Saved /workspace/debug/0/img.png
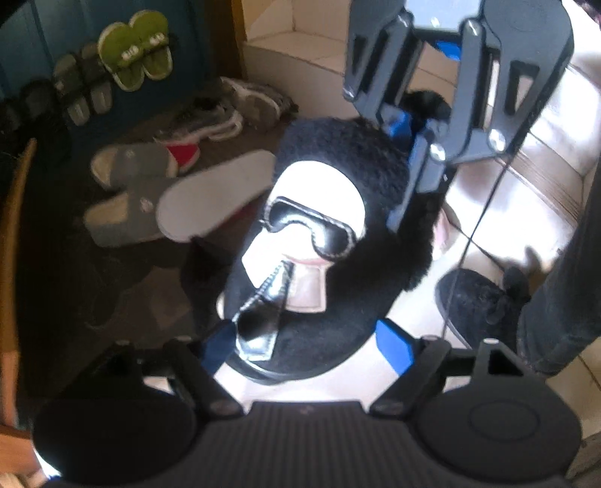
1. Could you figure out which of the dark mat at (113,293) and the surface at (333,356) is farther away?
the dark mat at (113,293)
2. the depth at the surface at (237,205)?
roughly 46.4 centimeters
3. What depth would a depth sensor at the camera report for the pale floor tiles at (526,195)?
roughly 32.1 centimeters
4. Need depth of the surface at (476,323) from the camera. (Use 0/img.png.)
roughly 31.9 centimeters
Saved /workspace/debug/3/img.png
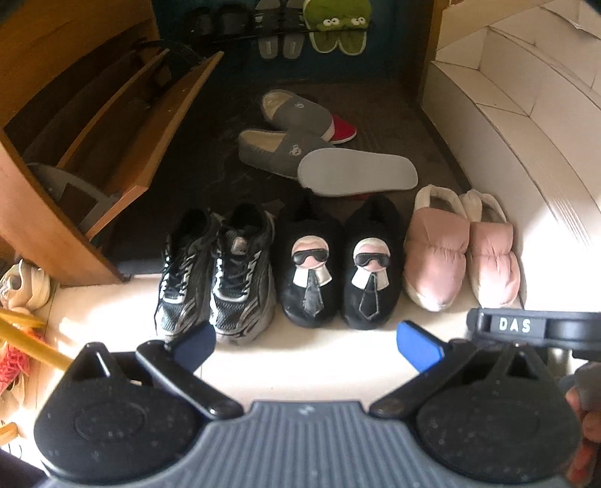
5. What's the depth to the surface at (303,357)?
roughly 41.3 centimeters
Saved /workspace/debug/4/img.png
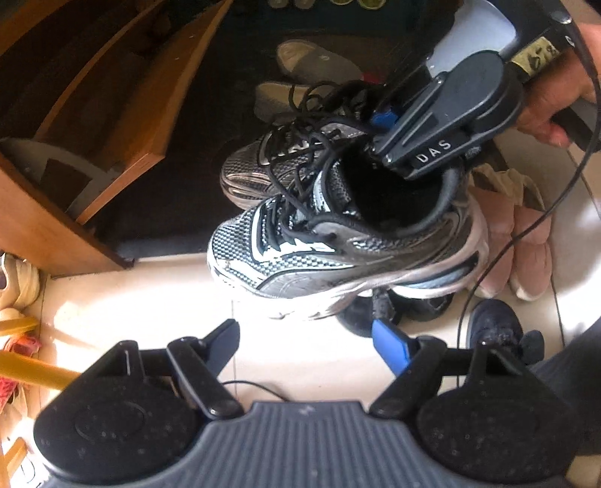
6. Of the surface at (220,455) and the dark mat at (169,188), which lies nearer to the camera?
the surface at (220,455)
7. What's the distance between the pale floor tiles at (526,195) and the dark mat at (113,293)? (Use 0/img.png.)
roughly 69.9 centimeters
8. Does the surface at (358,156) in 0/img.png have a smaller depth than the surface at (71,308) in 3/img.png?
yes
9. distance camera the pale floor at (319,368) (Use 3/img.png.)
roughly 40.3 centimeters
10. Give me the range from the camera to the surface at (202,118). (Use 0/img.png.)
roughly 56.5 centimeters
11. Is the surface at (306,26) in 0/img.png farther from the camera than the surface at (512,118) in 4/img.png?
yes
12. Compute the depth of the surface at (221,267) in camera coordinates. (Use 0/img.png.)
roughly 33.8 centimeters
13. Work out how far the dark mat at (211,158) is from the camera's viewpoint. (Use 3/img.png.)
roughly 66.5 centimeters
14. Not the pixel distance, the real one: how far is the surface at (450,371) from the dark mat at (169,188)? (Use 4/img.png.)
roughly 52.3 centimeters
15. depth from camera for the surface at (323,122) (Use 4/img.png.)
roughly 18.4 centimeters
